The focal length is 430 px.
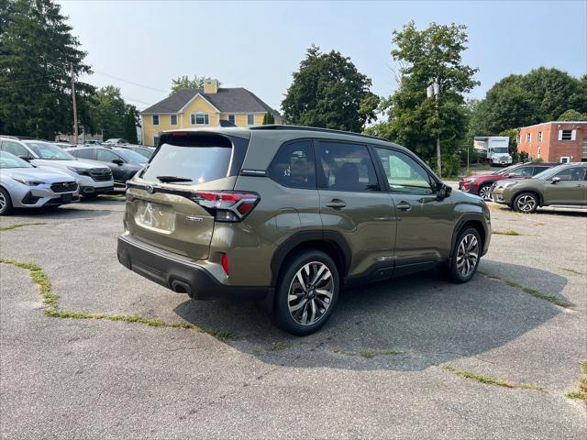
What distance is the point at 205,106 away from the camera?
54938mm

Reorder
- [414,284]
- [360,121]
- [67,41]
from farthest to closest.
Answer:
[360,121], [67,41], [414,284]

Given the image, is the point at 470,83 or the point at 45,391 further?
the point at 470,83

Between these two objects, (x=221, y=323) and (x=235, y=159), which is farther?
(x=221, y=323)

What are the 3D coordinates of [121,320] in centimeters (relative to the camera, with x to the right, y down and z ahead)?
(-169, 98, 418)

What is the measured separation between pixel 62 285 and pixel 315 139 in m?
3.53

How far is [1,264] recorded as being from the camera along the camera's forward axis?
19.5 feet

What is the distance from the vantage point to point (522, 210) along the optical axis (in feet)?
46.1

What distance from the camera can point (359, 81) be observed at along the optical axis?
62.6 meters

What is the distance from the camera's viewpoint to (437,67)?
33406 mm

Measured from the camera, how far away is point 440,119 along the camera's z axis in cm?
3053

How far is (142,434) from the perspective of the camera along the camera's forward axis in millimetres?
2539

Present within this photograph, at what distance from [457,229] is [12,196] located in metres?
9.55

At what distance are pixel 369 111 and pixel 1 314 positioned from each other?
36430mm

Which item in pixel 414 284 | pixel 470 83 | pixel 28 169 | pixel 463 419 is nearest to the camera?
pixel 463 419

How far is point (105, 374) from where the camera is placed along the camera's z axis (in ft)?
10.5

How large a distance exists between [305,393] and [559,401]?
1.79m

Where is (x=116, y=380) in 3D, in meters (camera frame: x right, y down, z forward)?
(-1.30, 1.18, 3.11)

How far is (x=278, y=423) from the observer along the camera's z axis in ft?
8.75

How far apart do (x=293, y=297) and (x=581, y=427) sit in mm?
2203

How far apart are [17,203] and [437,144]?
2753 cm

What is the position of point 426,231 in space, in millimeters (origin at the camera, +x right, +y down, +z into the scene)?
(1565, 134, 4996)
